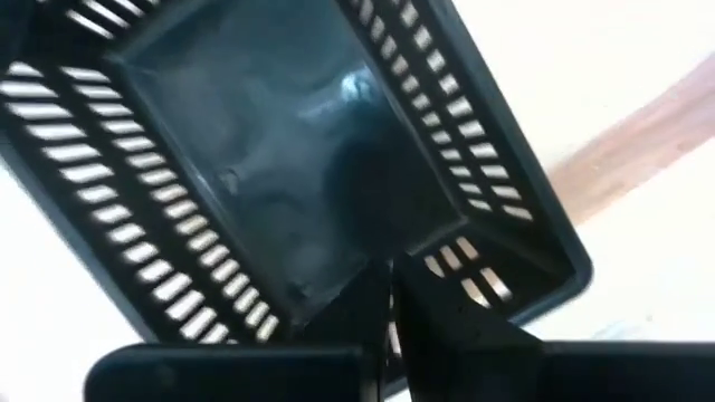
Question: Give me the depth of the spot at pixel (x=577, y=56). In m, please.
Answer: Maybe 0.138 metres.

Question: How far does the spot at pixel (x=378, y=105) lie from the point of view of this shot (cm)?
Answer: Roughly 14.1 centimetres from the viewpoint.

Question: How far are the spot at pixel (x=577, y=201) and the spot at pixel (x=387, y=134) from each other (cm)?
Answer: Looks like 8.3 centimetres.

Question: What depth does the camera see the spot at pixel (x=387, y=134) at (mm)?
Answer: Its depth is about 143 millimetres.

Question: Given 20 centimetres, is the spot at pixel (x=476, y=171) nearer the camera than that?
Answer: Yes

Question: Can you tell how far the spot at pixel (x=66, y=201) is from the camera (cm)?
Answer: Looks like 9.6 centimetres.

